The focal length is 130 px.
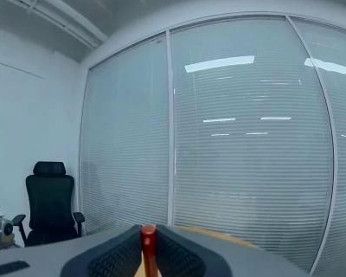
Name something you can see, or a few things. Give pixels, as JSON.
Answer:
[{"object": "red pen", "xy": [149, 270]}]

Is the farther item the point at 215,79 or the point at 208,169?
the point at 215,79

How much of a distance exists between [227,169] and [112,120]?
3.305 feet

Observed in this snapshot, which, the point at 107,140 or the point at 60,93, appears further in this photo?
the point at 60,93

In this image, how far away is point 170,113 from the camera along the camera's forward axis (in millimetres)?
948

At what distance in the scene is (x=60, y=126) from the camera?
1.233 metres

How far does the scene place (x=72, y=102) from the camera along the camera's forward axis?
1401mm

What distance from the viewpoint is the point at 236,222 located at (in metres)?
0.692

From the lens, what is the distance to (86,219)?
105.0 centimetres

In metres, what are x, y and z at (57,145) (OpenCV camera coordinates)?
(-1.331, 0.030, 1.166)

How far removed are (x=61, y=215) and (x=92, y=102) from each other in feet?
4.207

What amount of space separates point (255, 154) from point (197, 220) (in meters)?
0.551

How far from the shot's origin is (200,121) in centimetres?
88.2

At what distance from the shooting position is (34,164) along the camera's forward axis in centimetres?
87.8

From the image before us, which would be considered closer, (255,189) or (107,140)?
(255,189)

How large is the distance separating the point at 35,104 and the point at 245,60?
198.2cm

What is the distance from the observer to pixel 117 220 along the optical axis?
933 millimetres

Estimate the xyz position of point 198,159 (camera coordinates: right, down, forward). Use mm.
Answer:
(167, 134, 843)
